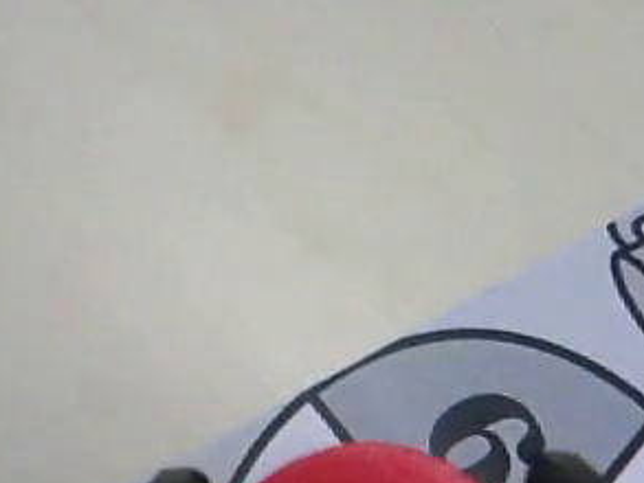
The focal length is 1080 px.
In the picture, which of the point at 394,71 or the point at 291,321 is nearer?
the point at 291,321

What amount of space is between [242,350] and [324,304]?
0.78 inches

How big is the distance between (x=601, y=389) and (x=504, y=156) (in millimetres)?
55

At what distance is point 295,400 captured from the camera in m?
0.22

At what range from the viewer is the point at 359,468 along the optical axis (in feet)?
0.37

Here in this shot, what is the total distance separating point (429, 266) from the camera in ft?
0.76

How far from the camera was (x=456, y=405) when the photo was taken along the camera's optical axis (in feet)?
0.73

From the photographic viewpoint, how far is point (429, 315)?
0.23 metres

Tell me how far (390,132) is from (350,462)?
13.9 cm

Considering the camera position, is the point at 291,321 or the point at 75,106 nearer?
the point at 291,321

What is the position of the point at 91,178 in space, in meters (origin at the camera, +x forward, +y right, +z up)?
(0.244, -0.052, 0.014)

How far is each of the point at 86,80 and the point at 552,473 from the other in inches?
6.84

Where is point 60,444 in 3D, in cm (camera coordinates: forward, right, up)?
(22.3, -5.4, -4.2)

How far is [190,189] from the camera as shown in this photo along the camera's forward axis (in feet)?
0.79

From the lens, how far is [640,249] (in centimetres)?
23.0

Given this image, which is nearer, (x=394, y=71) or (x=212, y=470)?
(x=212, y=470)

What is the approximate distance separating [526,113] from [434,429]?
0.245 feet

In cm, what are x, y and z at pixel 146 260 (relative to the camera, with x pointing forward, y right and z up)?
(23.6, -3.8, -0.4)

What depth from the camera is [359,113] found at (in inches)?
9.69

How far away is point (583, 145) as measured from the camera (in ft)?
0.79

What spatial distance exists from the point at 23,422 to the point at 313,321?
6.4cm
